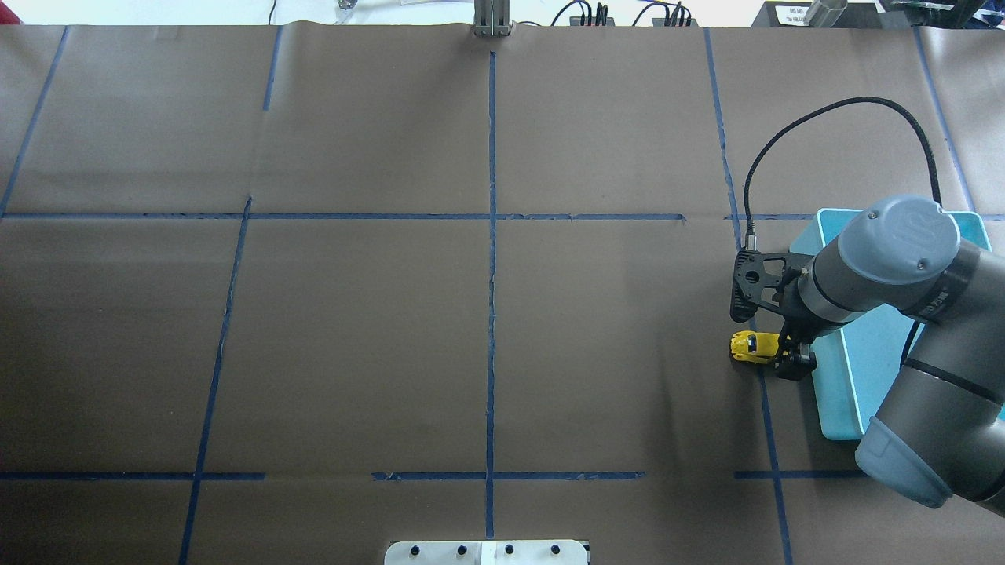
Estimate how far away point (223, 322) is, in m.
0.827
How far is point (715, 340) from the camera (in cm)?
82.5
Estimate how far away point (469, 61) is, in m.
1.016
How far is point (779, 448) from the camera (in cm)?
77.2
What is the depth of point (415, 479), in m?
0.755
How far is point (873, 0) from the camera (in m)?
1.134
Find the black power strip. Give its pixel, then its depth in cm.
(683, 17), 113.0 cm
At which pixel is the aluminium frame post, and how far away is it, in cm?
(491, 17), 99.0 cm
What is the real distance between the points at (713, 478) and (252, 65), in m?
1.030
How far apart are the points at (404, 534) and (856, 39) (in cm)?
116.2
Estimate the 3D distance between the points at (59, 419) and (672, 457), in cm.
85.9
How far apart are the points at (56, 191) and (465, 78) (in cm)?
70.6
